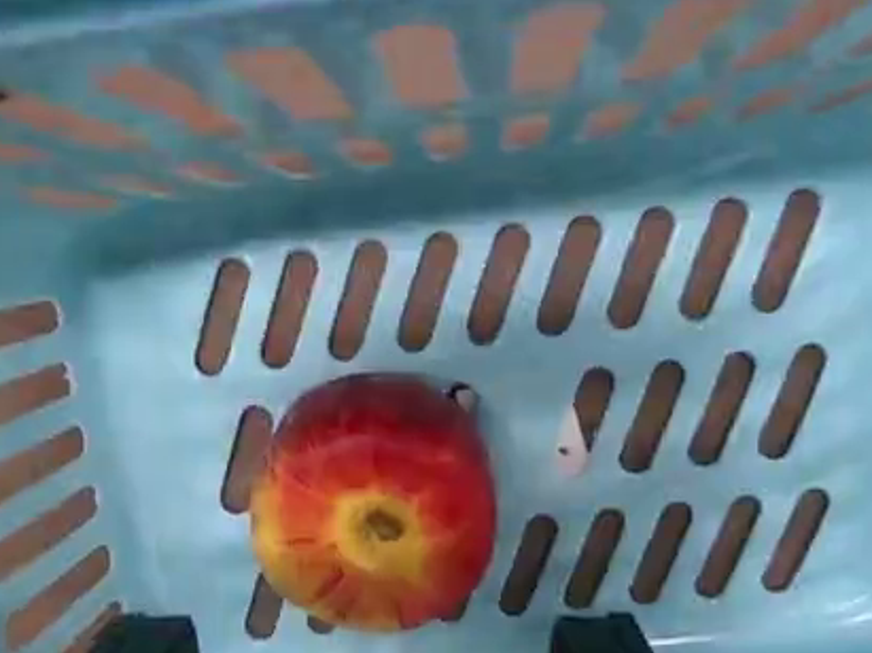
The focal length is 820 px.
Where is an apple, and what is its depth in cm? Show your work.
Pixel: (372, 490)
Edge pixels: (373, 376), (373, 628)
Size in the image = 628 - 376 = 252 px
Actual size ≈ 6.7 cm
Distance = focal length · actual size / size in the image = 820 · 6.7 / 252 = 21.8 cm
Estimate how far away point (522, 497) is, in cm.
26.7
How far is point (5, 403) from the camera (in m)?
0.21
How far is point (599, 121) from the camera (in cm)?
19.2
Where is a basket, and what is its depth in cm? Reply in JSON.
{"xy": [696, 162], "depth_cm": 24.2}
